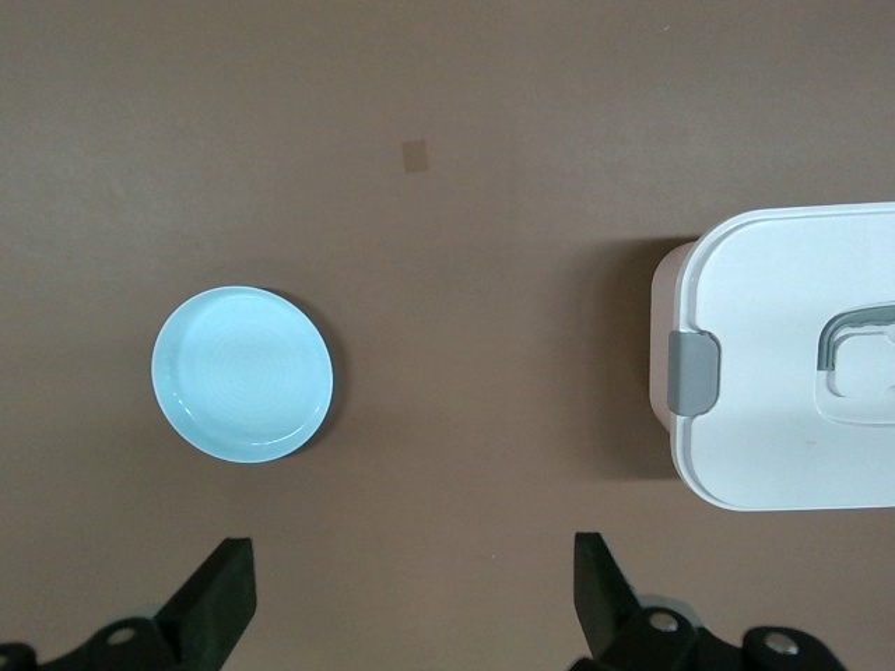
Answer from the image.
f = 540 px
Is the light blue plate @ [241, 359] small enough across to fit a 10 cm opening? no
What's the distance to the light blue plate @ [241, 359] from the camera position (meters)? 0.561
